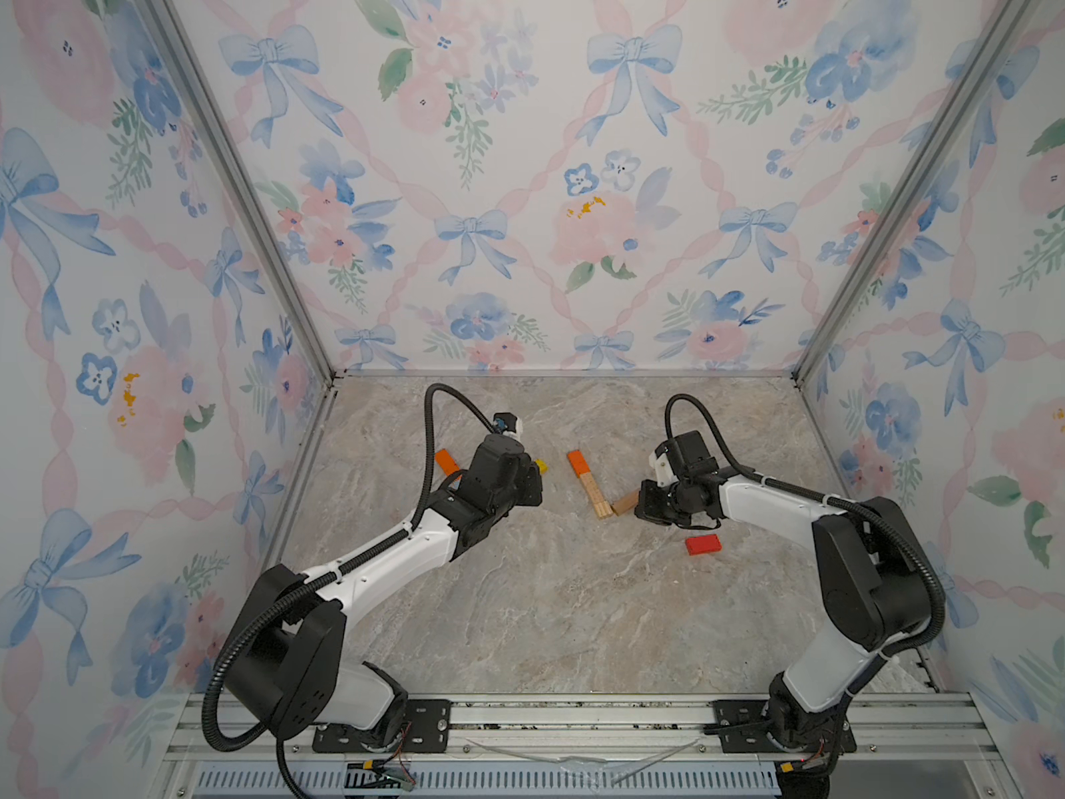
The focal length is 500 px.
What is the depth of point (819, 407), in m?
1.218
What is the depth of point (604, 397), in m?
1.194
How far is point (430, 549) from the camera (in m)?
0.560
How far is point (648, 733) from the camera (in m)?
0.764
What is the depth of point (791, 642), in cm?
84.6
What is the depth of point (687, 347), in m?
1.221
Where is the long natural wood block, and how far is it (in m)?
(598, 499), 1.003 m
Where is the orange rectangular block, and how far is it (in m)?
(580, 465), 1.059 m
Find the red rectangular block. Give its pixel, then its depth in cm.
(704, 544), 94.9 cm
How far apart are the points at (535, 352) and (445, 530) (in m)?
0.716
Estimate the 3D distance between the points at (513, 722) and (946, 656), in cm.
73.5
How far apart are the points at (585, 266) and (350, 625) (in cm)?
83.5
